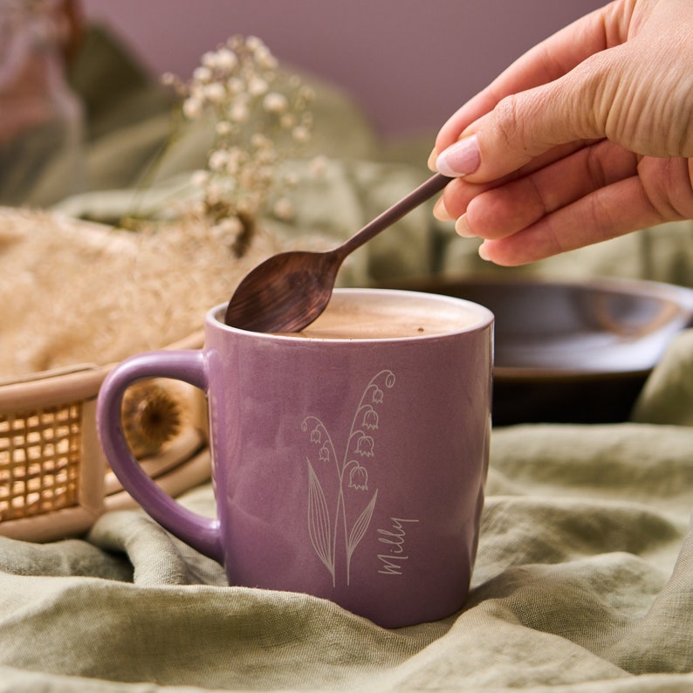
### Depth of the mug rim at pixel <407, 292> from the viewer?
46.1 centimetres

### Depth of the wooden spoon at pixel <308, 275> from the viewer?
45.0 centimetres

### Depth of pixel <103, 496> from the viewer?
47.4 centimetres

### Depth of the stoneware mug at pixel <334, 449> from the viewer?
39.5 centimetres

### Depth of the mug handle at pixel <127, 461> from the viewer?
43.2 centimetres

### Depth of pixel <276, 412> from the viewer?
39.7 centimetres

